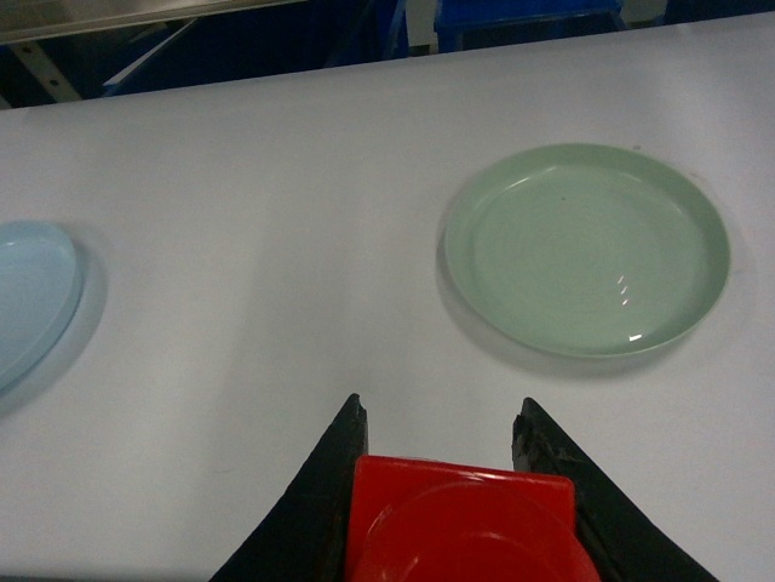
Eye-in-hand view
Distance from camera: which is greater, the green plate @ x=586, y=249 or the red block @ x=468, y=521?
The green plate, by depth.
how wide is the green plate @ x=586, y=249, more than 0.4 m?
No
